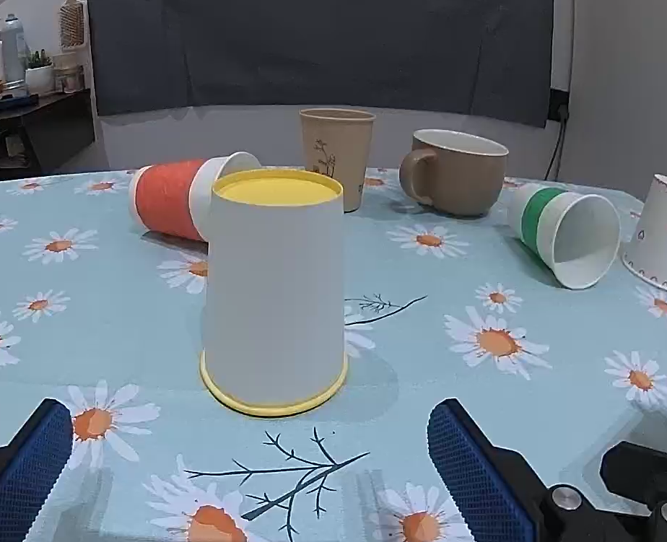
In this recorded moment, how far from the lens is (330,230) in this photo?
167mm

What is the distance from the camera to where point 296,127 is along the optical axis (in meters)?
0.995

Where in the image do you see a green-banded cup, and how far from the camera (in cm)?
[567,235], 36.0 cm

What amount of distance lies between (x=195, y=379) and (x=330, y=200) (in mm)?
106

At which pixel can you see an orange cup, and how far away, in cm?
(177, 199), 28.7 cm

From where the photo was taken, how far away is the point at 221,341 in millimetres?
178

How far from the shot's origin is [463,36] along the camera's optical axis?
936 millimetres

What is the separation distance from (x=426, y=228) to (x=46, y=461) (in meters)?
0.349

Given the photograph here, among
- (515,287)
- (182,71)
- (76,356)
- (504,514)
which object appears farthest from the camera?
(182,71)

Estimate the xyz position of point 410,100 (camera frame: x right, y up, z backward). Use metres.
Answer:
(0.195, 0.402, -1.002)

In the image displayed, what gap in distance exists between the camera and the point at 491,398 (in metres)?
0.206

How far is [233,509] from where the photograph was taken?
140 mm

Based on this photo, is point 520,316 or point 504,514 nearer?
point 504,514

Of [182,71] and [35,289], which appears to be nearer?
[35,289]

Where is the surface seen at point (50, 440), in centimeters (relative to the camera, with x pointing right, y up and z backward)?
(-6.7, -4.2, -8.6)

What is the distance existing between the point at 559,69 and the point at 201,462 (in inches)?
49.47

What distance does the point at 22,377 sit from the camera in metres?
0.177

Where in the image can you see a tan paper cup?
(336, 167)

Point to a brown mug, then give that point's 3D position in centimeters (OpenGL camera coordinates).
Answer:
(455, 172), at (11.3, 8.8, -38.6)

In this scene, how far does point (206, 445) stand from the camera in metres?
0.165

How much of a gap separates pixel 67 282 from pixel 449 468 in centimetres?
26.4

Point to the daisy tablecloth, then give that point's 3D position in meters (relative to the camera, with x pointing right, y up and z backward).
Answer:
(394, 372), at (0.031, -0.050, -0.217)

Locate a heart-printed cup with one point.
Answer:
[661,232]
